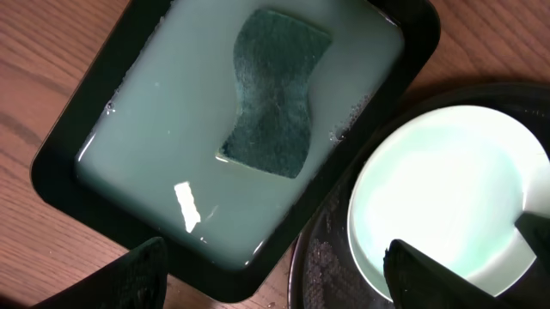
Query: Is the white plate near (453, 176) less than 10cm from the gripper's fingertips?
Result: No.
Query: Is the rectangular tray near (229, 287) less than 30cm from the gripper's fingertips?
Result: Yes.
